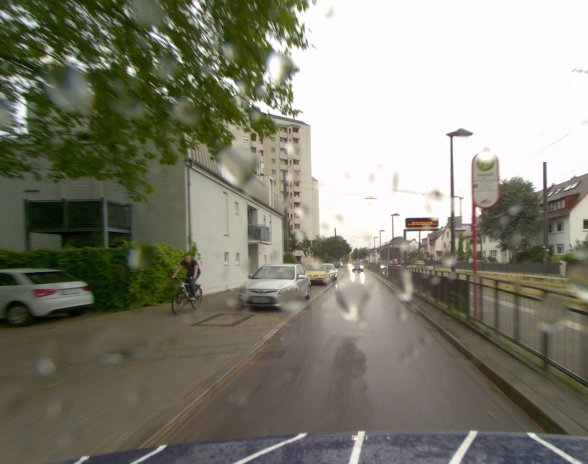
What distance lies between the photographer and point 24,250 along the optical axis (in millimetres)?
14120

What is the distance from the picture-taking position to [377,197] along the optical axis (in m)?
33.8

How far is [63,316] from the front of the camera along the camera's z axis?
976cm

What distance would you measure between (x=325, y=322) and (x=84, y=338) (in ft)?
17.7

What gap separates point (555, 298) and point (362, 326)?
884 cm

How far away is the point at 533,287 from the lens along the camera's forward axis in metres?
15.8

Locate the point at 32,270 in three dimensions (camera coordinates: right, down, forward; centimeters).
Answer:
(-784, 131, 1213)

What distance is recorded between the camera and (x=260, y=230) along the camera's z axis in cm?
2200

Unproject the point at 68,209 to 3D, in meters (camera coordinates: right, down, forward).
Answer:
(-7.81, -0.69, 14.02)

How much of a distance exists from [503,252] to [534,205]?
15.4 m

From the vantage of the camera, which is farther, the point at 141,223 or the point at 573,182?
the point at 573,182

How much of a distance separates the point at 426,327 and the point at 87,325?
338 inches

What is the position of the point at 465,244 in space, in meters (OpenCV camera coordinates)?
(38.57, 2.52, 68.07)

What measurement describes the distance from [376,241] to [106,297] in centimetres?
3582

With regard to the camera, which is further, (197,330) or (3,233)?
(3,233)

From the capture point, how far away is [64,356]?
6.75 m

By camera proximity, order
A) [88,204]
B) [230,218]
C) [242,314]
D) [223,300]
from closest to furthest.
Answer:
[242,314], [223,300], [88,204], [230,218]

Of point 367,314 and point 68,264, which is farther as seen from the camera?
point 68,264

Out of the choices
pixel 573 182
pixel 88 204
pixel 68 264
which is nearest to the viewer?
pixel 68 264

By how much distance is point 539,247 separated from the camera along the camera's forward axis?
36655 millimetres

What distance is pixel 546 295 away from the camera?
12.0m

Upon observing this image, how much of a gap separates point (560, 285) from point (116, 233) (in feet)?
67.6

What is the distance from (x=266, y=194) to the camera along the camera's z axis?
26.3 m
